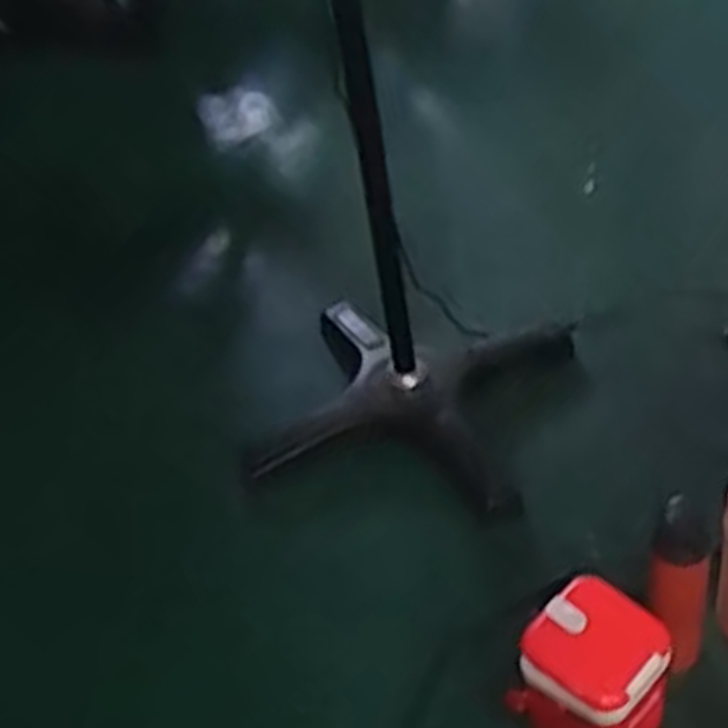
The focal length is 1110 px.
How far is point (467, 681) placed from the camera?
4.982 ft

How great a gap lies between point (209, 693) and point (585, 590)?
70.4 centimetres

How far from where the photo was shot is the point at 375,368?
6.913 feet

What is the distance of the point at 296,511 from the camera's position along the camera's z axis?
1927mm

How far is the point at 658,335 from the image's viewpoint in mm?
2047

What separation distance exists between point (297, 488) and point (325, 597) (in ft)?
0.734

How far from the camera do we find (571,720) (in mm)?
1306

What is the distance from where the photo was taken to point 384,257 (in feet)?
6.604

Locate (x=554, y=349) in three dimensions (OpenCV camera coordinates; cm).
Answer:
(36.2, -2.5, 210.2)

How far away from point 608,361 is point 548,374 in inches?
4.46

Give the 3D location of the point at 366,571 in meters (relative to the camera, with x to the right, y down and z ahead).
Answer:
(0.004, 0.343, 1.818)

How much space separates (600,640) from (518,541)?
0.436m

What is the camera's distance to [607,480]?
1793 mm

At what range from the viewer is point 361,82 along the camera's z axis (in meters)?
1.905

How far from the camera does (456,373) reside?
6.719ft

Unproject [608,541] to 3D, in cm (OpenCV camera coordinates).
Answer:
(38.8, 28.0, 170.9)
